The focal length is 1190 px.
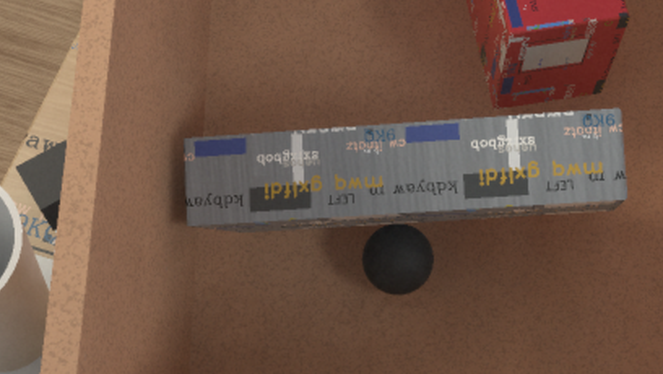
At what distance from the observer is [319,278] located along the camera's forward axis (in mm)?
579

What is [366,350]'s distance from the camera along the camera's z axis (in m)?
0.56

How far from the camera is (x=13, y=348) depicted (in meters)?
0.54

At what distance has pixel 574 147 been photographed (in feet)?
1.53

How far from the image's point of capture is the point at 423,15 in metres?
0.64

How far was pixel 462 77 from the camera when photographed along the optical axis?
622 mm
